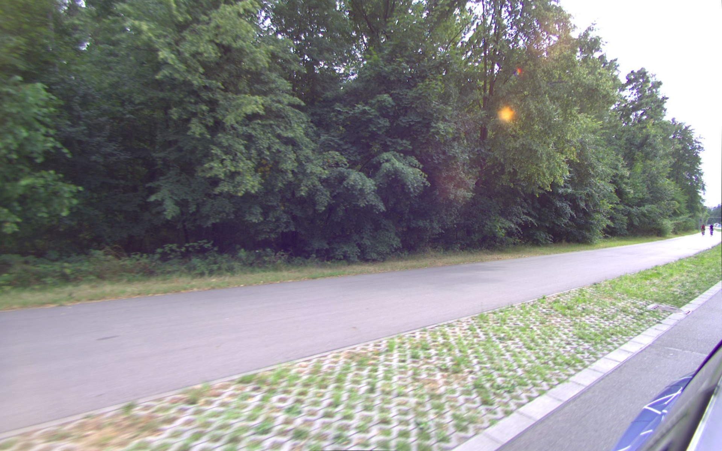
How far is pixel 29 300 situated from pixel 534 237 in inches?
814

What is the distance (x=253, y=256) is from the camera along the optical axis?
10.2 m

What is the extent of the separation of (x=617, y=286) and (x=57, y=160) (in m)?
14.5

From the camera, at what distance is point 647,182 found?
32.4 metres

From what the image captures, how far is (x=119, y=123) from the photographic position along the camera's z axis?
13.0 meters

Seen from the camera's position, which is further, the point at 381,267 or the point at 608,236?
the point at 608,236

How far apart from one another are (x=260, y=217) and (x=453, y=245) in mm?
9563

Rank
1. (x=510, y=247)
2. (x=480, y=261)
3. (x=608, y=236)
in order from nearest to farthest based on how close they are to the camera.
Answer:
(x=480, y=261) → (x=510, y=247) → (x=608, y=236)

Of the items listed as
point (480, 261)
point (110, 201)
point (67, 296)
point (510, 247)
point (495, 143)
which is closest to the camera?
point (67, 296)

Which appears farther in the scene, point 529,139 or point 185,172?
point 529,139

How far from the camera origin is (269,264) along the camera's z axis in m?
9.90

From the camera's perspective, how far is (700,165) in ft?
211

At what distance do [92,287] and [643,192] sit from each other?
38.9 metres

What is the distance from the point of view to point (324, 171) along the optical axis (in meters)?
10.9

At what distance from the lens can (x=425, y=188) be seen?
1389cm

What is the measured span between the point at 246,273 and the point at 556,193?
17816 mm

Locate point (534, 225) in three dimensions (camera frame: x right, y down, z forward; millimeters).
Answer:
(9687, 238, 20324)

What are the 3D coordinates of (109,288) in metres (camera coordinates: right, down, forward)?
(-4.26, 1.11, 6.45)

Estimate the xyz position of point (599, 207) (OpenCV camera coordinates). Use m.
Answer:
(14.94, -0.82, 22.95)

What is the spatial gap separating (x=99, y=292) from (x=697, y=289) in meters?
12.2

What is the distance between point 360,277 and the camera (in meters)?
8.69

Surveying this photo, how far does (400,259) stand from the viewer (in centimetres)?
1220

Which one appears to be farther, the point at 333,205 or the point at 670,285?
the point at 333,205
